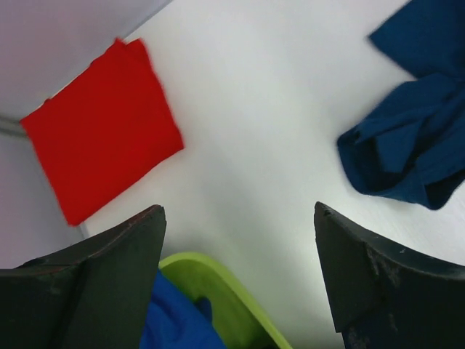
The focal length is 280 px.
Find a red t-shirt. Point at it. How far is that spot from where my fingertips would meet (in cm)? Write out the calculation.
Where the fingertips would meet: pixel (238, 211), depth ≈ 14.9 cm
Red t-shirt: pixel (102, 131), depth ≈ 44.1 cm
Forward = object depth − fingertip depth = 44.1 − 14.9 = 29.2 cm
Right of the fingertips ≈ -21.1 cm
Down from the fingertips ≈ -8.7 cm
Total distance = √(forward² + right² + down²) = √(29.2² + (-21.1)² + (-8.7)²) = 37.1 cm
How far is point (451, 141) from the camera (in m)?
0.352
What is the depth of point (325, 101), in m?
0.400
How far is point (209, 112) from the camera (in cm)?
44.0
